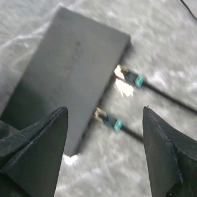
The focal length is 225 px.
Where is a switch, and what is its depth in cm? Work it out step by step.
Location: (67, 72)
Opposite edges: (30, 61), (101, 97)
Apparent size = sqrt((101 - 30)^2 + (97 - 61)^2) = 80 px
Real size ≈ 9.9 cm
Distance from the camera = focal length * real size / apparent size = 225 * 9.9 / 80 = 27.8 cm
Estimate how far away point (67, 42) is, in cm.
27.3
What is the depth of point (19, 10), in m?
0.316
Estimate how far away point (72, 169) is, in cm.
26.9
